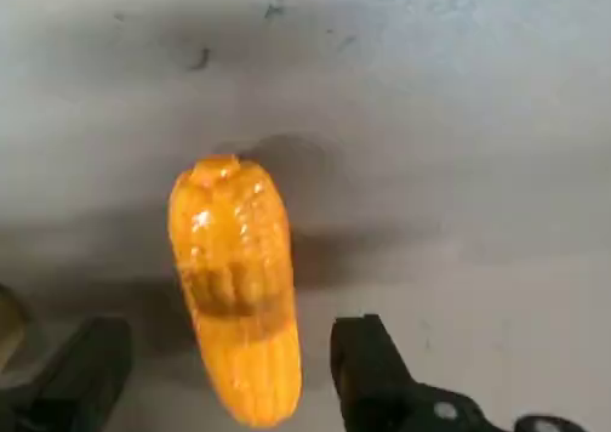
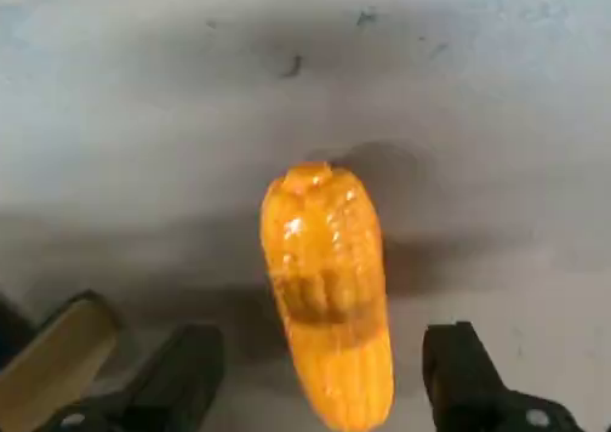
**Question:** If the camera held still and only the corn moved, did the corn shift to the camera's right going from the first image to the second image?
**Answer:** Yes.

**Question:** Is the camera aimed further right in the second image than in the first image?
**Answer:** No.

